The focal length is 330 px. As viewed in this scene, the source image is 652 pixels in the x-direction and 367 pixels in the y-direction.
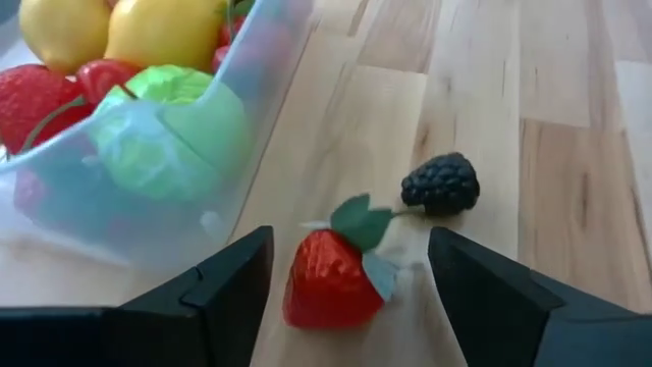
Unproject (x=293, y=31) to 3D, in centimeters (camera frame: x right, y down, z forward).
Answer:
(-1.9, -8.4, 17.6)

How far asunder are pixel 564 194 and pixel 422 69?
87mm

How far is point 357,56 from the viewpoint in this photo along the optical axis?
0.176 metres

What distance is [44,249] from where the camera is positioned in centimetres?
13.0

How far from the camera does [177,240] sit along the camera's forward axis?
119 millimetres

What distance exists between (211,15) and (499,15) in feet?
0.517

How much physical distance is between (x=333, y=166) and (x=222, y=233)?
0.172 feet

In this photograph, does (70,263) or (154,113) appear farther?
(70,263)

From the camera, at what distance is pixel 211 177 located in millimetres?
111

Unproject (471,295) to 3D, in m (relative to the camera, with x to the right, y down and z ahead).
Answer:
(0.035, 0.027, 0.082)

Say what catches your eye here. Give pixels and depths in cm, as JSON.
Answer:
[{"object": "blackberry", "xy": [439, 184], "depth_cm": 11.5}, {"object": "red strawberry", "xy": [328, 279], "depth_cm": 9.2}]

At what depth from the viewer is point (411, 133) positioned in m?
0.148

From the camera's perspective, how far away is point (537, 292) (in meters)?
0.065

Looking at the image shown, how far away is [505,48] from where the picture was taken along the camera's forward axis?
0.173m

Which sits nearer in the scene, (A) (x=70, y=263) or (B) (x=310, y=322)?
(B) (x=310, y=322)

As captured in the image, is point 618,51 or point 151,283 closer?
point 151,283

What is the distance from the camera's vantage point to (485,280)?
0.076 metres

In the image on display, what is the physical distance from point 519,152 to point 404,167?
0.164ft
